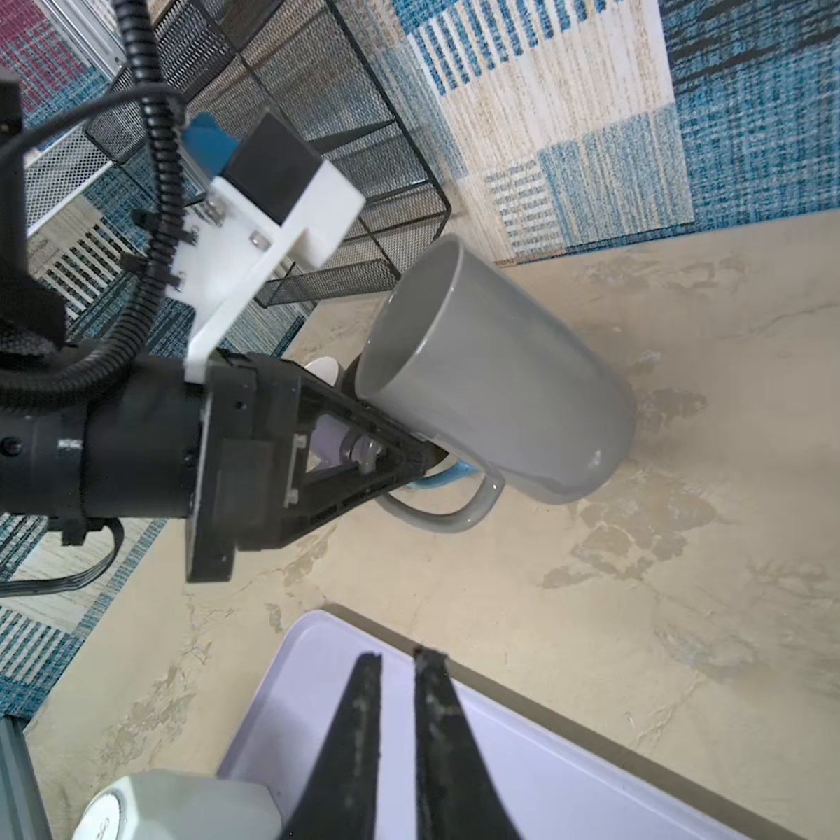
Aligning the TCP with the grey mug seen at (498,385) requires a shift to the right.
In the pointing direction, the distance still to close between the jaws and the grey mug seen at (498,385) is 11.2 cm.
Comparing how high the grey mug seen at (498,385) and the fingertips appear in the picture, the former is higher.
